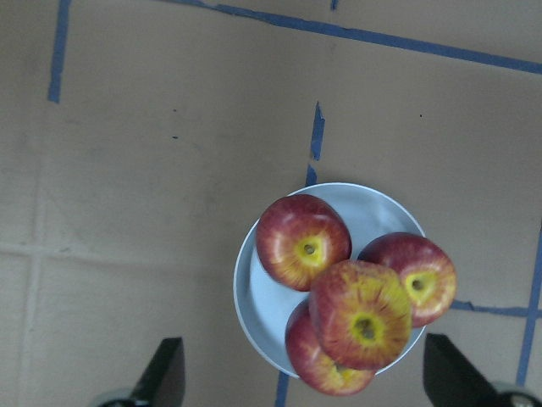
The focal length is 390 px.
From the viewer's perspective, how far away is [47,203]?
1.124 ft

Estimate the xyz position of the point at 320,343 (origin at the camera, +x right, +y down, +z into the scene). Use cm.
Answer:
(3.1, 8.9, 25.3)

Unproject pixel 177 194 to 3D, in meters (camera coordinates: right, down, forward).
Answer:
(-0.084, -0.009, 0.349)

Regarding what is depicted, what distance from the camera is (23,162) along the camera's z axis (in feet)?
1.113

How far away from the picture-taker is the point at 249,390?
0.364 m

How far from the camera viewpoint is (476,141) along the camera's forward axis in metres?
0.363

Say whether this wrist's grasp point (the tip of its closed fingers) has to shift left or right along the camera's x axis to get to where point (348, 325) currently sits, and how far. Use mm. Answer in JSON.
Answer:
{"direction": "right", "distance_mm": 35}

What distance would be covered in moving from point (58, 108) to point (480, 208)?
39.1cm

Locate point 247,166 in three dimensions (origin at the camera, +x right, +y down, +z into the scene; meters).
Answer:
(-0.022, -0.034, 0.351)

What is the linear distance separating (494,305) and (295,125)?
25.5 cm

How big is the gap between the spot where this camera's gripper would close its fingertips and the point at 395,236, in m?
0.180

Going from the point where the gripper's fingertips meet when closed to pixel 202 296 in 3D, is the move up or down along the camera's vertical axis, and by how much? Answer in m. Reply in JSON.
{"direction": "down", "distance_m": 0.025}

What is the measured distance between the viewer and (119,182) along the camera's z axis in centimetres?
34.5

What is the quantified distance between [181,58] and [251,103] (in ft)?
0.234

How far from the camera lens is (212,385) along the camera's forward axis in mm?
362

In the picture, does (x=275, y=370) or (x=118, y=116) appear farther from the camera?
(x=275, y=370)

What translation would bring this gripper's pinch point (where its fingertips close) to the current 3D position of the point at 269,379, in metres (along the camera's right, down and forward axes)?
(-0.014, 0.104, 0.205)

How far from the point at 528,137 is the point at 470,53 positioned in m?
0.095

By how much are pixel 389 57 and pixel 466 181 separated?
13.5 cm

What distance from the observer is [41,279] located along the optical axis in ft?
1.135

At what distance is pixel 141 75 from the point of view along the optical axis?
34.1 cm

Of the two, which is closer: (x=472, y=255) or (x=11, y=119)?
(x=11, y=119)

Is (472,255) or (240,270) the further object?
(472,255)

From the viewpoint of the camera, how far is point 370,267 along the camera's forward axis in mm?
258

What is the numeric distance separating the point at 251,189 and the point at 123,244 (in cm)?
12.4
